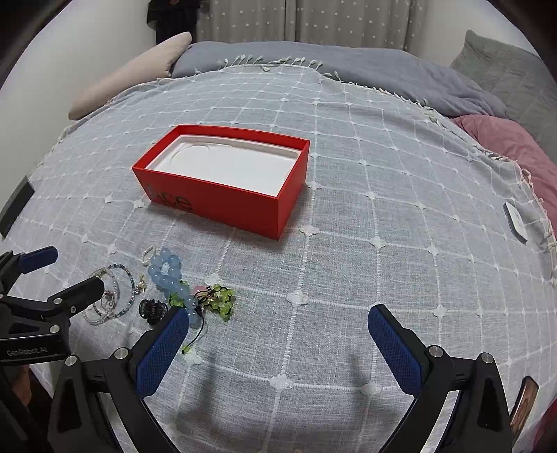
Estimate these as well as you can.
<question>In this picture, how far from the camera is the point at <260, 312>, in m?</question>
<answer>around 0.168 meters</answer>
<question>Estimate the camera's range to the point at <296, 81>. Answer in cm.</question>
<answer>around 50.7 centimeters</answer>
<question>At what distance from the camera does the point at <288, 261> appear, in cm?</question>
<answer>around 19.2 centimeters</answer>
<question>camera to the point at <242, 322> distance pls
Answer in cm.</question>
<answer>around 16.3 centimeters</answer>
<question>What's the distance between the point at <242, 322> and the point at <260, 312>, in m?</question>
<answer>around 0.017 meters</answer>
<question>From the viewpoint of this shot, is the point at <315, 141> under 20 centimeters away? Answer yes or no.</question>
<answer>no</answer>
